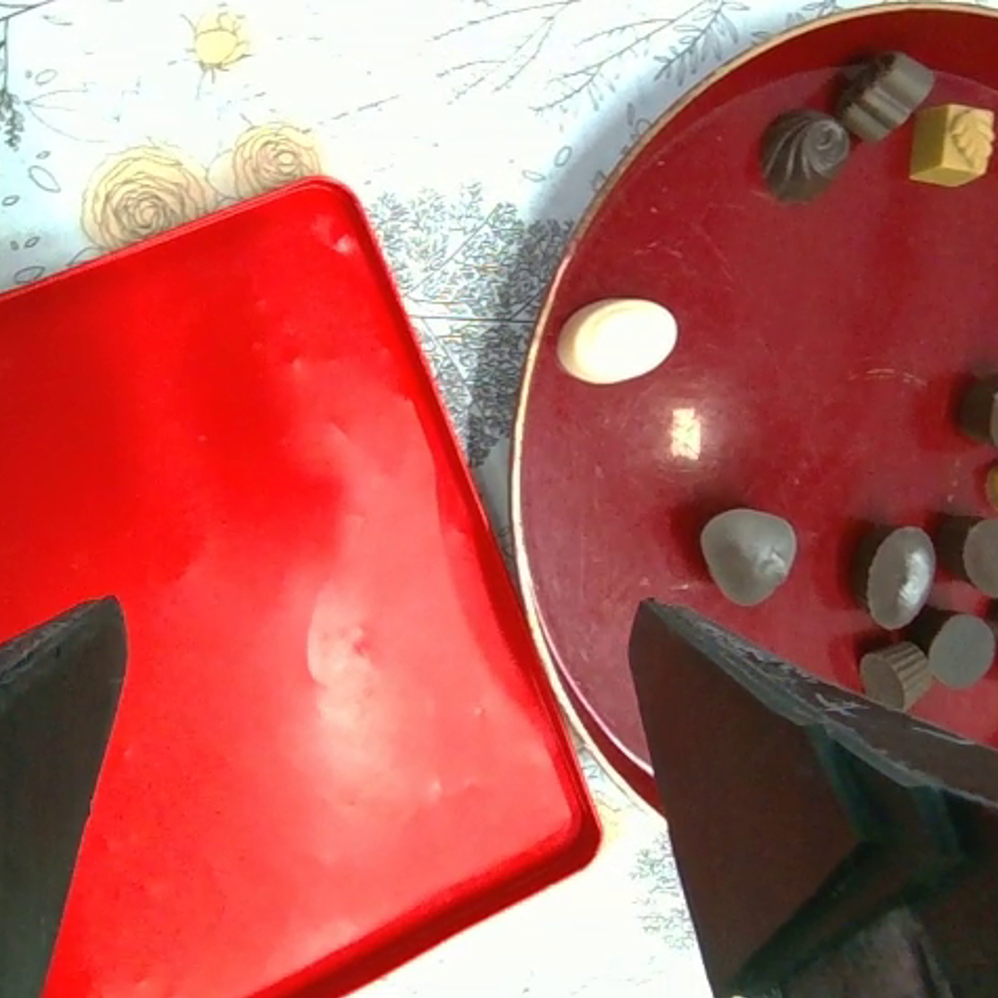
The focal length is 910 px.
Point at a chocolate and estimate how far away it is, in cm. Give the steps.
Location: (804, 147)
Edge pixels: (772, 125), (828, 182)
Size in pixels = sqrt((828 - 772)^2 + (182 - 125)^2) = 80 px
Actual size ≈ 2.7 cm
Distance from the camera = focal length * actual size / size in pixels = 910 * 2.7 / 80 = 30.7 cm
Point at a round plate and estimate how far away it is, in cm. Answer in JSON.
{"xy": [854, 298], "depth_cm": 31.9}
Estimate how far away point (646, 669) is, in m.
0.14
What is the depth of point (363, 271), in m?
0.28
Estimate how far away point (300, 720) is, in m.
0.30
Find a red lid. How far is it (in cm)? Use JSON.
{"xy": [149, 435], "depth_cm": 27.5}
